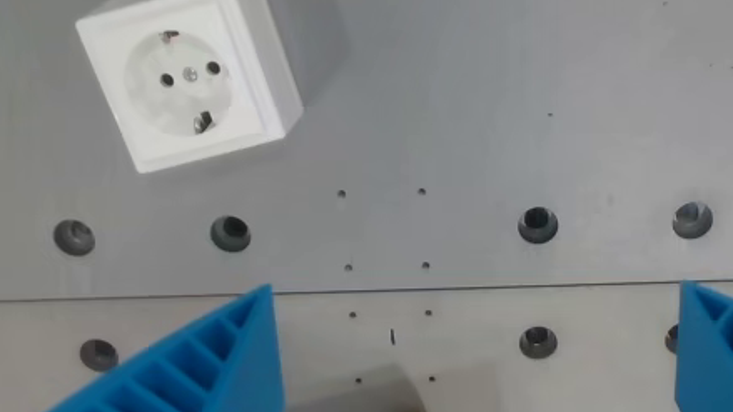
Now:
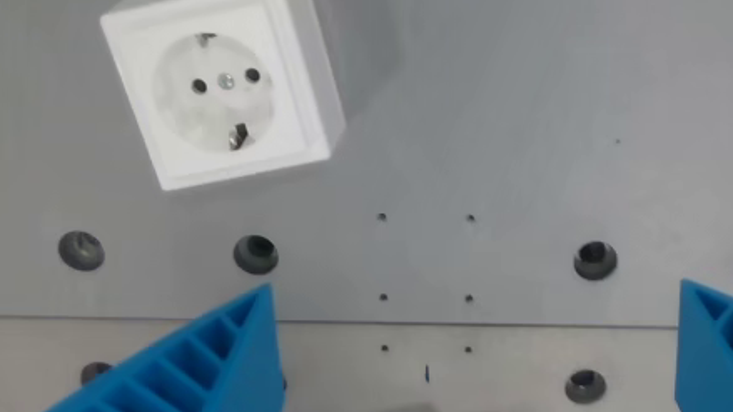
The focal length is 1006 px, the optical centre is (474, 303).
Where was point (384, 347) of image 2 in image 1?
[352, 314]
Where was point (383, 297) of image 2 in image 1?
[348, 267]
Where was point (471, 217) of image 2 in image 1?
[422, 190]
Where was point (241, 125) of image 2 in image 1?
[205, 113]
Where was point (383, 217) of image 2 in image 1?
[342, 194]
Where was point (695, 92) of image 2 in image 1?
[615, 66]
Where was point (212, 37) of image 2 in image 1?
[175, 35]
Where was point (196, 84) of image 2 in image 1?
[164, 78]
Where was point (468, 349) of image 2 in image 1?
[428, 312]
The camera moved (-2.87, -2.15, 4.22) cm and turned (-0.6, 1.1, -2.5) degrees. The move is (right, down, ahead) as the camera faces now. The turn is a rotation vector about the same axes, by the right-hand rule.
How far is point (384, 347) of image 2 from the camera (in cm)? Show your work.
In image 1: (352, 314)
Lens distortion: small
Corrected for the turn = (352, 314) rotated by (0.6, -1.1, 2.5) degrees = (332, 298)
Disparity in x = 332 - 384 = -52 px
Pixels from centre = 332 - 474 = -142 px
Depth = (focal length · move right - pixels from centre · move ahead) / disparity = (1006 · (-2.87) - (-142) · 4.22) / (-52) = (-2887.22 - (-599.24)) / (-52) = -2287.98 / (-52) = 44.0 cm
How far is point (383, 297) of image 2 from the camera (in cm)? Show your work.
In image 1: (348, 267)
Lens distortion: small
Corrected for the turn = (348, 267) rotated by (0.6, -1.1, 2.5) degrees = (330, 250)
Disparity in x = 330 - 383 = -53 px
Pixels from centre = 330 - 474 = -144 px
Depth = (focal length · move right - pixels from centre · move ahead) / disparity = (1006 · (-2.87) - (-144) · 4.22) / (-53) = (-2887.22 - (-607.68)) / (-53) = -2279.54 / (-53) = 43.0 cm
